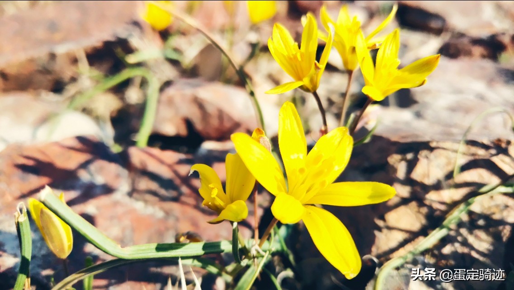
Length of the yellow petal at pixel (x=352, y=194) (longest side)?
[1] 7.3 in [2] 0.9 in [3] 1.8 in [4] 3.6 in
2
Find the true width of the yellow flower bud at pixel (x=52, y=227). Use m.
0.007 m.
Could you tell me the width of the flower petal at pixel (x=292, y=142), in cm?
0.8 cm.
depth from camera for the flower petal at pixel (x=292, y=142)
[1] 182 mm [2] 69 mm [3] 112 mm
3
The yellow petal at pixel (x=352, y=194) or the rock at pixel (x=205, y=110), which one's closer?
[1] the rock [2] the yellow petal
2
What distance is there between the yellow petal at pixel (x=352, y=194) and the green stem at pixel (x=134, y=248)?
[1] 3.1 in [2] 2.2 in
2
